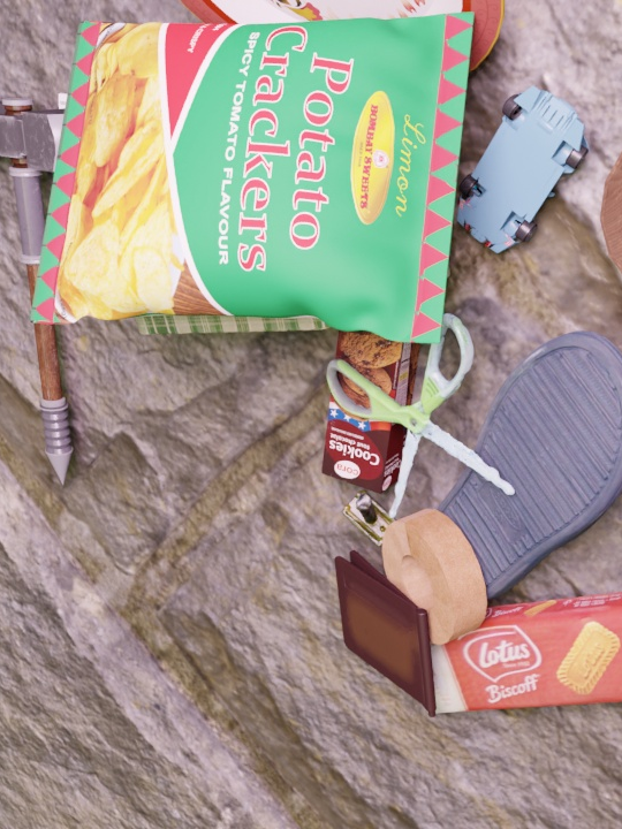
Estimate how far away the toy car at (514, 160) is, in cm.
67.7
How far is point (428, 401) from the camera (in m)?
0.701
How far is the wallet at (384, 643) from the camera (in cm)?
80.1
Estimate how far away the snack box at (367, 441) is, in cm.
77.2
